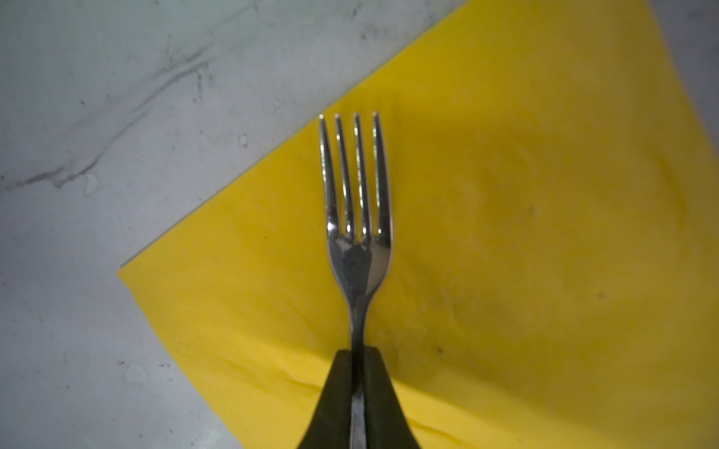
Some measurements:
**Question:** Which direction on screen, down or up, brings the paper napkin at 525,174 to the fork at 358,249?
**Answer:** down

**Question:** Which way along the image's horizontal axis does the paper napkin at 525,174 need to go to meet the fork at 358,249? Reply with left or right.
**Answer:** left

